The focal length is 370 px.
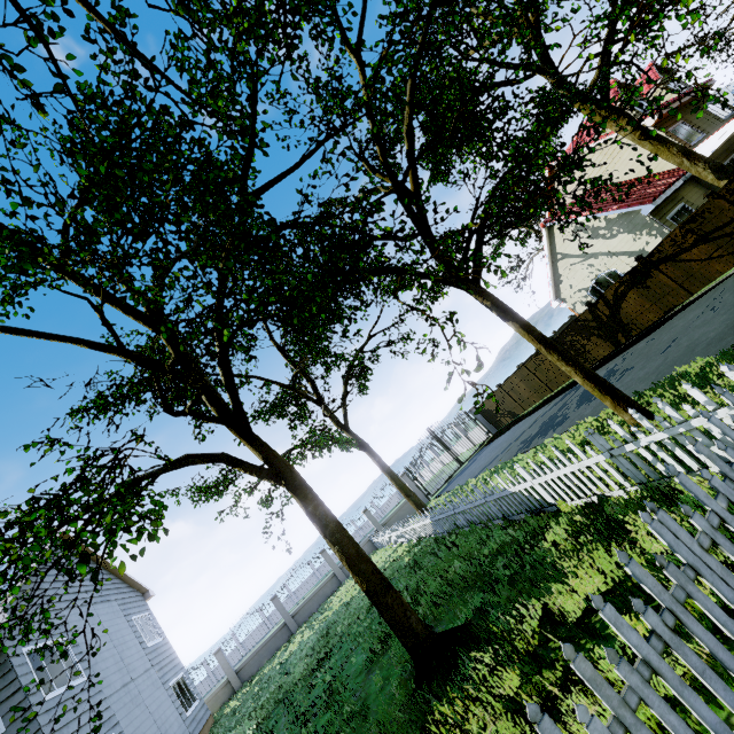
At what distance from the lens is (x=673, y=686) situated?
2.14 meters

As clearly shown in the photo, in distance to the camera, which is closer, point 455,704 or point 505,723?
point 505,723

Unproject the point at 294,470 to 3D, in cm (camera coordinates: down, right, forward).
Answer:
(185, -130, 653)

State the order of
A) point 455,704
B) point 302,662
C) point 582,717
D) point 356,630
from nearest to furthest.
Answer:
1. point 582,717
2. point 455,704
3. point 356,630
4. point 302,662

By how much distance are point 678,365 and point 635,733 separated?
922 centimetres

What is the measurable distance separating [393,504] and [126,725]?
40.5 meters

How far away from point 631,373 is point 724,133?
1426 centimetres

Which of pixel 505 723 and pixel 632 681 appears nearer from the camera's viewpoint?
pixel 632 681

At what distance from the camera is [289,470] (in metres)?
6.48

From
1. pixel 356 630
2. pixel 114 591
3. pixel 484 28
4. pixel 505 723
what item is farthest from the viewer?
pixel 114 591

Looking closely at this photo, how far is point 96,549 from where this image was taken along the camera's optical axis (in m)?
3.23

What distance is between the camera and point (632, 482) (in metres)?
5.46

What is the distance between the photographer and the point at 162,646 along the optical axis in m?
16.1

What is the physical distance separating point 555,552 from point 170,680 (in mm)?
17316

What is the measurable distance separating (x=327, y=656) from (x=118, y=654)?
8.15m

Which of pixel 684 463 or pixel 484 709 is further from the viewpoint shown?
pixel 684 463

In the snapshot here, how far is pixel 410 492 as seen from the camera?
18828 millimetres

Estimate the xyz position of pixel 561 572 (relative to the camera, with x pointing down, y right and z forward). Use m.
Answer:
(2.62, 2.48, 4.68)

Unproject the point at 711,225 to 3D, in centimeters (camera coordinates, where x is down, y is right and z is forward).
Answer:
(-465, 1131, 1205)

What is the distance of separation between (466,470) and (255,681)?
14.6 meters

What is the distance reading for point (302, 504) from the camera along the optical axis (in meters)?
6.29

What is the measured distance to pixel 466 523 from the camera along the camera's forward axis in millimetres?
10188

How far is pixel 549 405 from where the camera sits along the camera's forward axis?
59.9 feet
